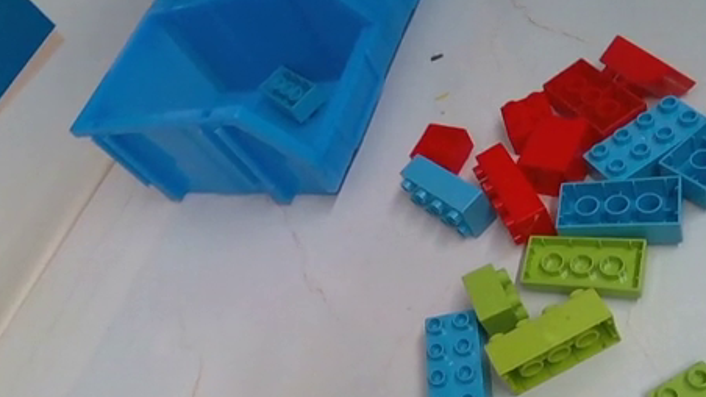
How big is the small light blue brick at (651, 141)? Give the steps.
Physical span ≈ 6.4 cm
Edge pixels: (601, 177), (695, 112)
Span in the image = √((695 - 601)² + (177 - 112)²) = 114 px
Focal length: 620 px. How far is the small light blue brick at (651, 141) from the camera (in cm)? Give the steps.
Depth = focal length · physical span / span in the image = 620 · 6.4 / 114 = 34.8 cm
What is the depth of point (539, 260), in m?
0.359
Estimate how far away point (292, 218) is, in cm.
49.9
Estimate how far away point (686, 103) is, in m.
0.379
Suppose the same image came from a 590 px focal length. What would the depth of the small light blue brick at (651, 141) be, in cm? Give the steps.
Depth = focal length · physical span / span in the image = 590 · 6.4 / 114 = 33.1 cm
